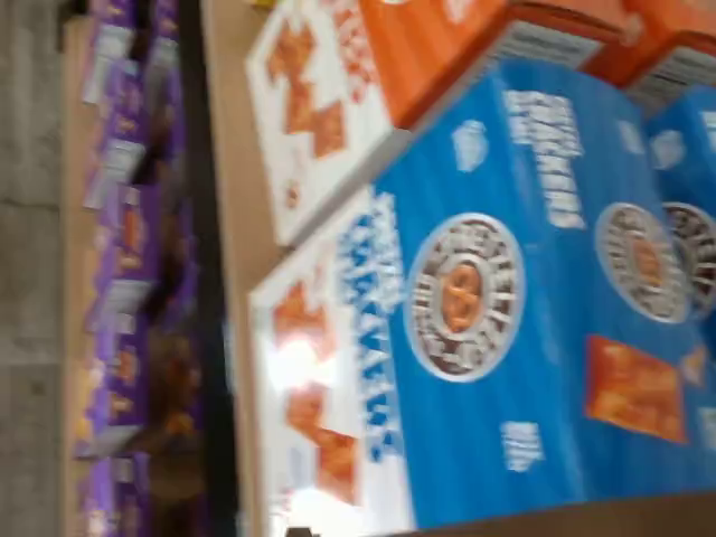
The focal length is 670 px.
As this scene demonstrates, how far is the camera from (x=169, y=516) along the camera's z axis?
0.916m

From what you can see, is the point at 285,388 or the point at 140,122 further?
the point at 140,122

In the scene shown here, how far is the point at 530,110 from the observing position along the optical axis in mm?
223

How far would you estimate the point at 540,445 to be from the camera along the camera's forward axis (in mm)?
188

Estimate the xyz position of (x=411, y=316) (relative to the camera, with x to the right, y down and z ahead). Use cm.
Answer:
(1.6, 1.3, 25.0)

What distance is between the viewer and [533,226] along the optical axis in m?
0.205

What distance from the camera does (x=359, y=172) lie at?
342 millimetres

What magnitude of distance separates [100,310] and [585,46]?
785 mm

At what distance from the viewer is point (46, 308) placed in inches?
40.95

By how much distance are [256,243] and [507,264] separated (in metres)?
0.227

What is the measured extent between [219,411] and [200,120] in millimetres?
204

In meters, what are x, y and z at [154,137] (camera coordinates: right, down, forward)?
(-0.330, -0.222, 1.050)

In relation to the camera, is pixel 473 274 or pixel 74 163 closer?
pixel 473 274

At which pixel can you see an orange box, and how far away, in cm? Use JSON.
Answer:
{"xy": [368, 77], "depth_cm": 32.9}

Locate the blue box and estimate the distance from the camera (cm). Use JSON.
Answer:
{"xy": [502, 302], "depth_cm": 21.0}

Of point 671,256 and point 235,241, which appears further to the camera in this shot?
point 235,241

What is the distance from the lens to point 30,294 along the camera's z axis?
103.7cm

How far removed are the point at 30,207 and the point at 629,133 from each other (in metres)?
1.061

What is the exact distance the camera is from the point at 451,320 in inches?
9.06
